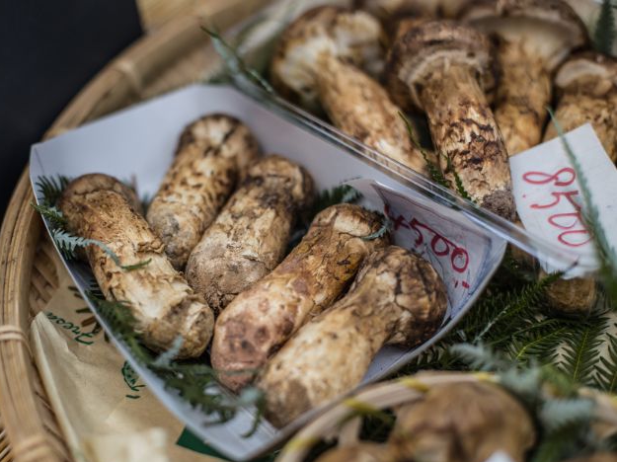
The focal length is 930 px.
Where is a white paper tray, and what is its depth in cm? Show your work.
Pixel: (326, 164)
Opposite edges: (38, 144), (476, 294)
Size in pixels = sqrt((476 - 38)^2 + (294 - 144)^2) = 463 px
Physical size ≈ 23.3 cm
Distance from the camera = focal length * physical size / size in pixels = 930 * 23.3 / 463 = 46.8 cm
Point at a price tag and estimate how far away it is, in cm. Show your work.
Pixel: (438, 238)
Opposite edges: (359, 179), (486, 277)
Size in pixels = sqrt((486 - 359)^2 + (277 - 179)^2) = 160 px
Physical size ≈ 7.1 cm
Distance from the camera = focal length * physical size / size in pixels = 930 * 7.1 / 160 = 41.3 cm
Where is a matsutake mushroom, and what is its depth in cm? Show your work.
Pixel: (571, 114)
Opposite edges: (573, 311), (590, 52)
Size in pixels = sqrt((590 - 573)^2 + (311 - 52)^2) = 260 px
Physical size ≈ 12.8 cm
Distance from the camera = focal length * physical size / size in pixels = 930 * 12.8 / 260 = 45.8 cm
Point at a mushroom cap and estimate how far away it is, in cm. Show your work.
Pixel: (322, 43)
Opposite edges: (271, 77), (377, 21)
Size in pixels = sqrt((377 - 271)^2 + (77 - 21)^2) = 120 px
Physical size ≈ 6.4 cm
Distance from the camera = focal length * physical size / size in pixels = 930 * 6.4 / 120 = 49.6 cm
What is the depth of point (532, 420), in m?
0.341
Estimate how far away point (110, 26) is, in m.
0.537
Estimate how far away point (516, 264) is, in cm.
41.7
